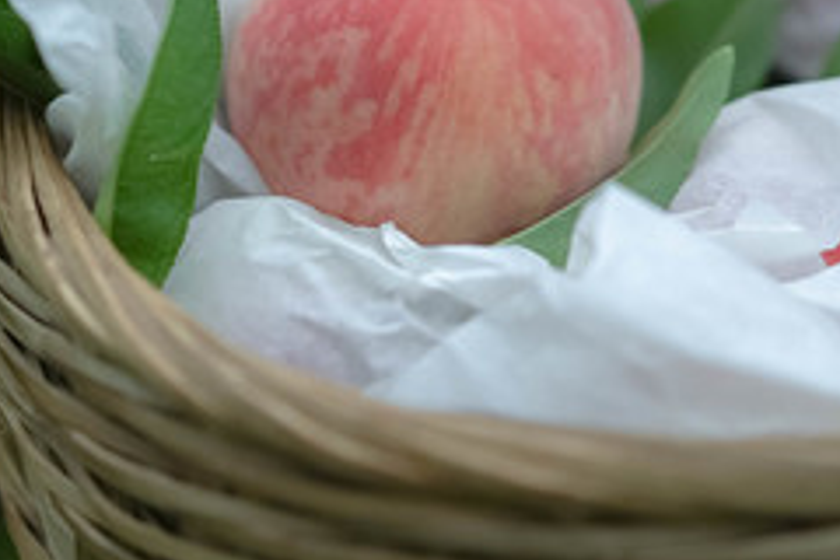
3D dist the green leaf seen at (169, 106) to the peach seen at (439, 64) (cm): 5.2
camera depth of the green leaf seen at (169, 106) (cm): 46.5
